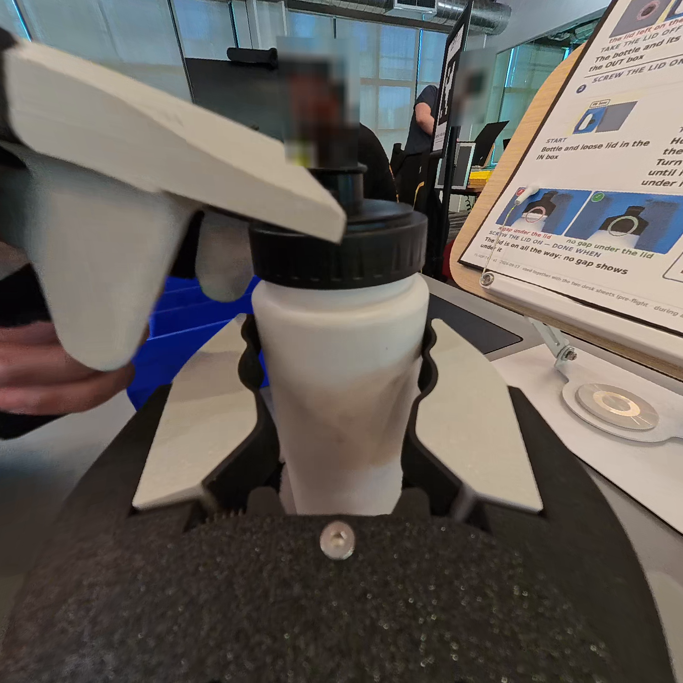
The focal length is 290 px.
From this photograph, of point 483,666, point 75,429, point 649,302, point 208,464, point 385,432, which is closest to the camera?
point 483,666

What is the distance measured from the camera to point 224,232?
0.136 meters

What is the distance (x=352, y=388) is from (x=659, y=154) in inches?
10.66

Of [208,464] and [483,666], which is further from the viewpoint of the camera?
[208,464]

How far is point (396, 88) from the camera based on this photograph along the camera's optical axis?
194.27 inches

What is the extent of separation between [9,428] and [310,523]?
158 mm

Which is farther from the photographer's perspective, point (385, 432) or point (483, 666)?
point (385, 432)

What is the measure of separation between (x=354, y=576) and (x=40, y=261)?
0.090 metres

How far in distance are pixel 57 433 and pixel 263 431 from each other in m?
0.364

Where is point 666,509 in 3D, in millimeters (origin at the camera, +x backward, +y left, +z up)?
(-205, -233, -121)

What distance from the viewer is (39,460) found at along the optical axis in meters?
0.270

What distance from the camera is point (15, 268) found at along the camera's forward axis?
89 mm

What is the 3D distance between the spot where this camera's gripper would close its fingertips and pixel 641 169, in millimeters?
243

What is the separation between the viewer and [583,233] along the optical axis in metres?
0.218

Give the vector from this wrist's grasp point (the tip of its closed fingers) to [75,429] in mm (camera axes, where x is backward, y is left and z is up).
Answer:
(-159, 280, -103)

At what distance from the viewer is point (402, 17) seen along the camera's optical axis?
13.669 ft

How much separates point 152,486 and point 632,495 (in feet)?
1.028

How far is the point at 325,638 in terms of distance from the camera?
39mm

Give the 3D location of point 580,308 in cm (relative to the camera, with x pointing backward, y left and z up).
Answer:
(-19.5, -16.2, 2.3)

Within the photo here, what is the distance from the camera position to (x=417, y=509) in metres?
0.057

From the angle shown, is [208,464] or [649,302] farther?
[649,302]

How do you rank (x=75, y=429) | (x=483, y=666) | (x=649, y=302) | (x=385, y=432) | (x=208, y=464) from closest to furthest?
(x=483, y=666) < (x=208, y=464) < (x=385, y=432) < (x=649, y=302) < (x=75, y=429)

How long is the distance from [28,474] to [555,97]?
1.918 ft

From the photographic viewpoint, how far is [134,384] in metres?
0.267

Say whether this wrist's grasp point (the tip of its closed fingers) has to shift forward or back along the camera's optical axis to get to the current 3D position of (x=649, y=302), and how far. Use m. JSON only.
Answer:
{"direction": "forward", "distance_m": 0.037}

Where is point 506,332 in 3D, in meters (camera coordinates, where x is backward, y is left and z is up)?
(-0.435, -0.250, 0.014)

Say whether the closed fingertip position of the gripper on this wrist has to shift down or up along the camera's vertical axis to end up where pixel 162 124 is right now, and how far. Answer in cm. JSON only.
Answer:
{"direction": "up", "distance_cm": 2.6}
